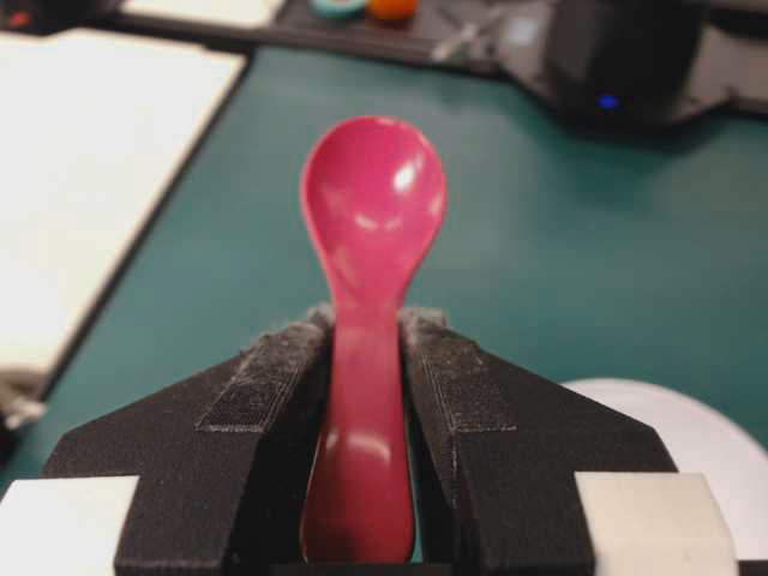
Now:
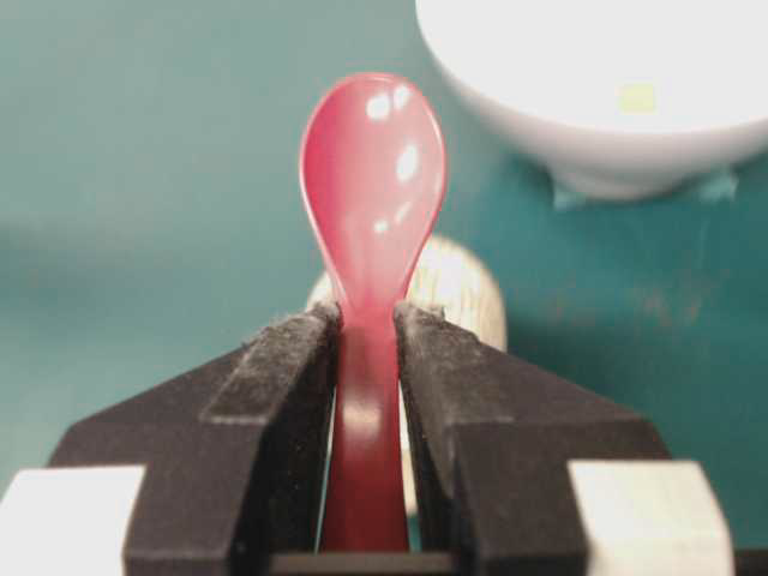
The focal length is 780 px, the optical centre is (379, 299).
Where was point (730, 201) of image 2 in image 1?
out of view
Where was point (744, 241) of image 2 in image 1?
out of view
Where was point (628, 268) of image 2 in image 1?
out of view
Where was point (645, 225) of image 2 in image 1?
out of view
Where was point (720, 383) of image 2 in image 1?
out of view
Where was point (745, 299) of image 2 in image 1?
out of view
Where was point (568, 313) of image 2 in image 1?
out of view
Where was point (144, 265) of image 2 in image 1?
out of view
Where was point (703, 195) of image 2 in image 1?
out of view
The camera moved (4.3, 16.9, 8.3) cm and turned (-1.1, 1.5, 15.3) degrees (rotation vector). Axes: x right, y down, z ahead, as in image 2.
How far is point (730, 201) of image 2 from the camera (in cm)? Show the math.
In image 1: out of view, so can't triangulate
Estimated depth ≈ 28.6 cm
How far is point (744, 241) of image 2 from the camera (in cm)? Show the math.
In image 1: out of view, so can't triangulate
Estimated depth ≈ 27.3 cm
